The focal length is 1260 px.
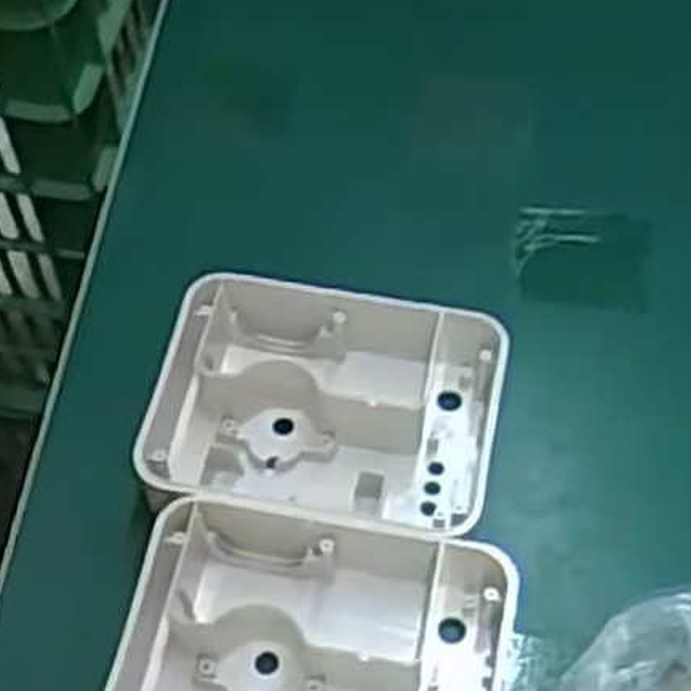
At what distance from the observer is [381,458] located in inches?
19.12

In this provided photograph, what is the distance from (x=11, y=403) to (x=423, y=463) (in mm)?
486

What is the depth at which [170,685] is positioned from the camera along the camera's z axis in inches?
17.15

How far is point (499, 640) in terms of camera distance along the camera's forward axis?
0.428m

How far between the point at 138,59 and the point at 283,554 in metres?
0.366

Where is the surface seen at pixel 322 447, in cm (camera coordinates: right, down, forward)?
(-0.9, 4.0, 48.8)

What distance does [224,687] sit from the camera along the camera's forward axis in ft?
1.433

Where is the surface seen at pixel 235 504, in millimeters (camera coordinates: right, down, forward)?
(-39, 57, 444)

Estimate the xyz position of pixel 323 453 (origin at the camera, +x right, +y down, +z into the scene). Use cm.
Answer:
(-0.8, 4.2, 48.8)

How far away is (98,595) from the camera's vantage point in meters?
0.524

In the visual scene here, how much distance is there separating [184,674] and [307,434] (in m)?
0.106

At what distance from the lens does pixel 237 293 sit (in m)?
0.502

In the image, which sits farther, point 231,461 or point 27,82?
point 27,82

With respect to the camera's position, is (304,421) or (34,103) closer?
(304,421)

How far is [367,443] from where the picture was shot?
1.599 feet

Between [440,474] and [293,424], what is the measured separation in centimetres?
6.2

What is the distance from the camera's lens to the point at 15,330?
820 mm

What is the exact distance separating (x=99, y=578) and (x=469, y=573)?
0.165m

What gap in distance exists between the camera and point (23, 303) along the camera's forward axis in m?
0.786

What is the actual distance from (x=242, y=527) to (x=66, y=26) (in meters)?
0.274
